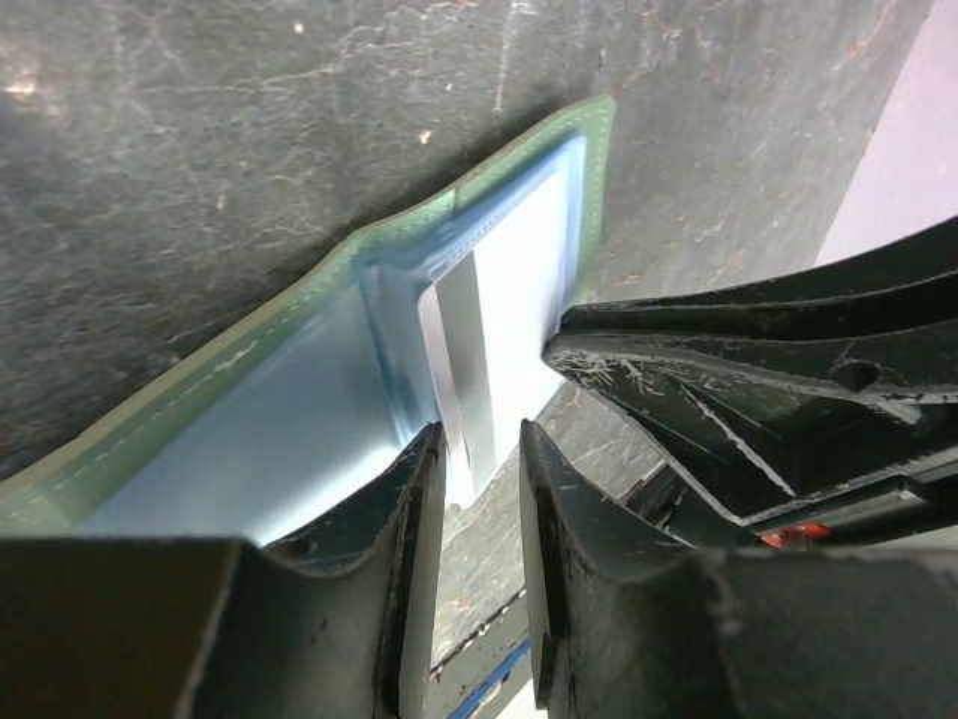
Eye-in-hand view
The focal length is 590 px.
The card holder seen at (256, 435) sits on which side of the fingers, left or right? Answer: left
does the credit card seen at (509, 307) fall within 6 cm of gripper tips
True or false? Answer: true
